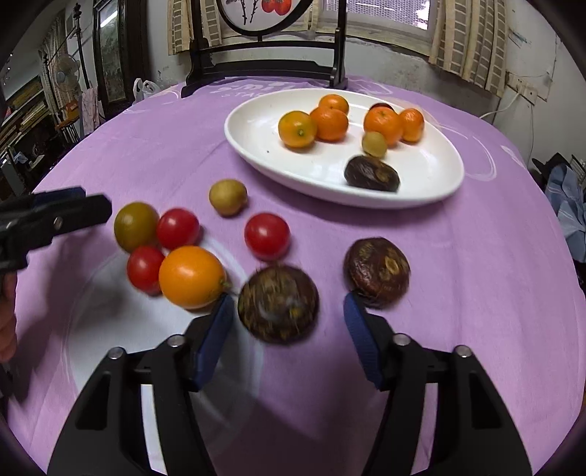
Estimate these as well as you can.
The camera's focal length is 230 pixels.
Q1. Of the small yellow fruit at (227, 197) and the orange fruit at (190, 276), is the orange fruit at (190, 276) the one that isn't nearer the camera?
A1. no

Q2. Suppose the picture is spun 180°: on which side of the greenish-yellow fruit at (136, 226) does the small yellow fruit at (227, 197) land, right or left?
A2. left

